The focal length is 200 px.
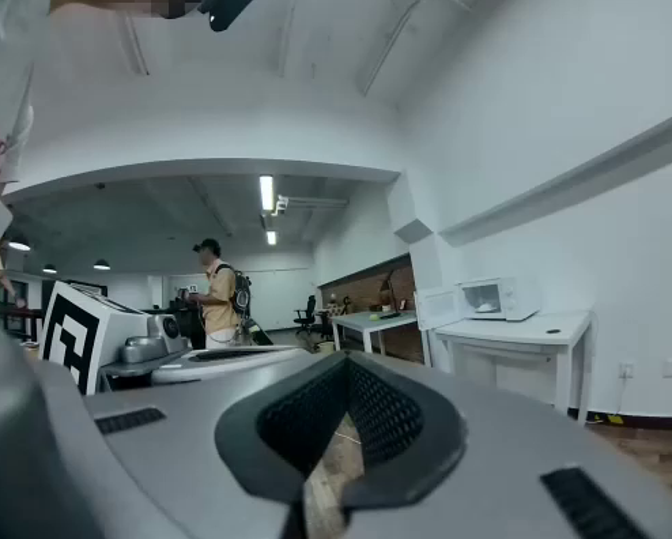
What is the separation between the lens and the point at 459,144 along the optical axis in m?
1.290

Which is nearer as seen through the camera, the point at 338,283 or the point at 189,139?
the point at 189,139

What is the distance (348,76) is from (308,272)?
5.370 m

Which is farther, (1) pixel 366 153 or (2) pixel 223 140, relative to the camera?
(1) pixel 366 153

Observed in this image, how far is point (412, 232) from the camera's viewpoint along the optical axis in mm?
1846

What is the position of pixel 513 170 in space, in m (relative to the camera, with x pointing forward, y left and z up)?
(0.927, -1.102, 0.595)

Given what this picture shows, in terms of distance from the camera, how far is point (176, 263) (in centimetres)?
518.7

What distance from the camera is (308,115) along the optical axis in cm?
161.2

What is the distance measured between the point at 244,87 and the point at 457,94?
1.947 metres

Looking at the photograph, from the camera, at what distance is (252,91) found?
1.482 m

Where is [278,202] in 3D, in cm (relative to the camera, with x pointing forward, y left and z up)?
(357.7, 106.8, 121.4)

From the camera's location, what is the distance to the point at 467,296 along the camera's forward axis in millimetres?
1290

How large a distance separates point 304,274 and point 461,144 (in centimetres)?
568.4

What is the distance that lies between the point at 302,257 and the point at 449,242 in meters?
5.263

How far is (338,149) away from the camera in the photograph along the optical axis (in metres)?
1.646

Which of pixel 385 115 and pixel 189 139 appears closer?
pixel 189 139

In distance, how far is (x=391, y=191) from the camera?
6.587 feet
